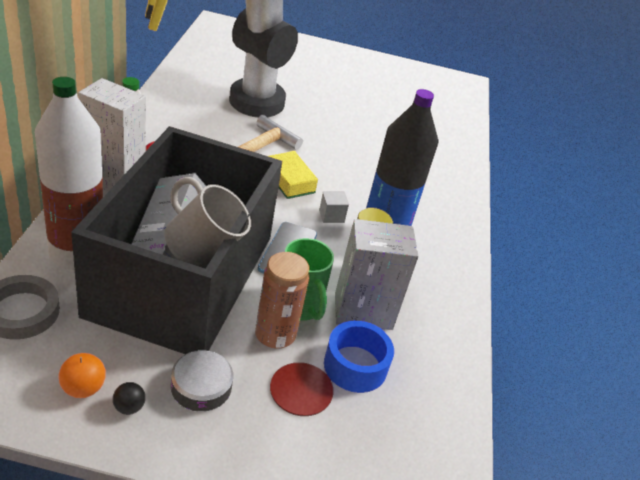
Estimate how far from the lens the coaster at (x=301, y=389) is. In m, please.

Roughly 1.016m.

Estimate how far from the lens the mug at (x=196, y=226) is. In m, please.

Roughly 0.976m.

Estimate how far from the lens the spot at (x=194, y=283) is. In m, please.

Roughly 0.936m.

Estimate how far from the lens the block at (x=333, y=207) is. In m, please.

Roughly 1.294m.

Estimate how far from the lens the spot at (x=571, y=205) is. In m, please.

Roughly 2.868m.

